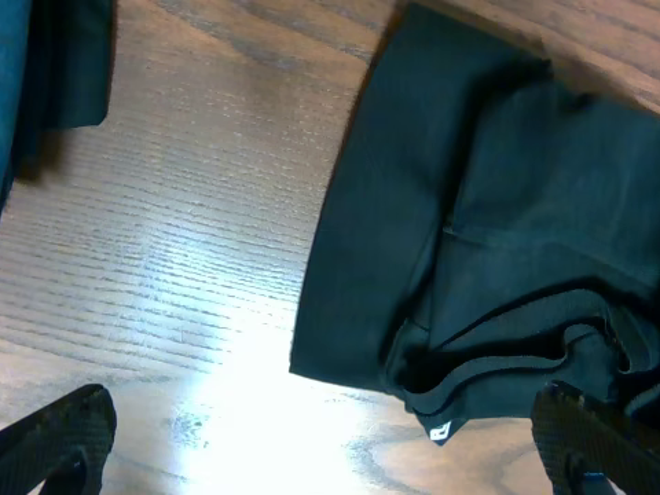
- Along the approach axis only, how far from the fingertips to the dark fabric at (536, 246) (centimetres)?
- 16.1 cm
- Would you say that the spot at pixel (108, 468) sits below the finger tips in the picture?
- yes
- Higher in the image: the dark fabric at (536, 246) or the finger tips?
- the dark fabric at (536, 246)
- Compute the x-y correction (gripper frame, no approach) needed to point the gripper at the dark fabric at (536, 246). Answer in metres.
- 0.123 m to the right, then 0.040 m down
